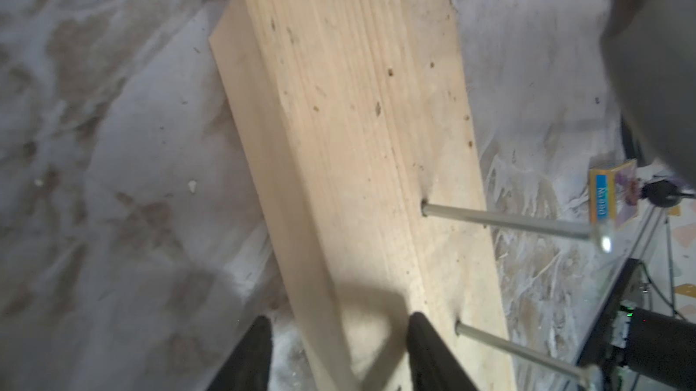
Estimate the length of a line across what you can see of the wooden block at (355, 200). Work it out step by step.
Real size ~ 8.6 cm
Edges: (264, 215), (481, 180)
Size in the image = sqrt((481 - 264)**2 + (215 - 180)**2) = 220 px
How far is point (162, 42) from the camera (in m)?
0.092
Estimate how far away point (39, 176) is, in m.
0.077
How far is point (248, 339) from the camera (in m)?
0.082
